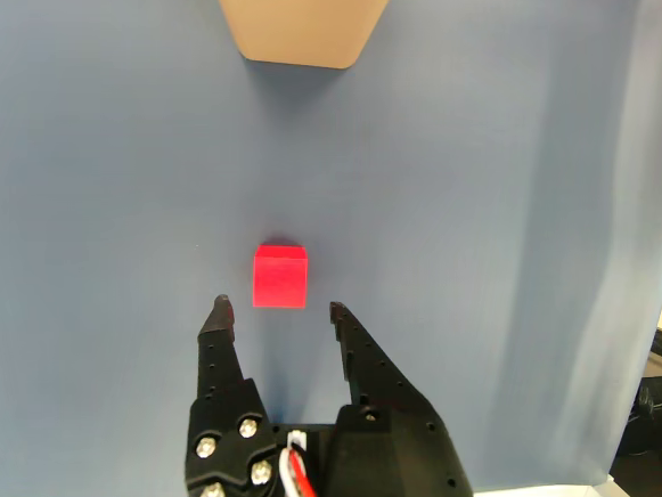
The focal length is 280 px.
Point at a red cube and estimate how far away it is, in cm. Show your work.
Pixel: (280, 278)
Edges: (253, 274), (307, 274)
Apparent size = 307 - 253 = 54 px
Real size ≈ 3.1 cm
Depth = focal length × real size / apparent size = 280 × 3.1 / 54 = 16.1 cm
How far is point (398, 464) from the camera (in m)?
0.070
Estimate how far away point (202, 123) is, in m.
0.179
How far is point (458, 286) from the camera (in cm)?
20.3
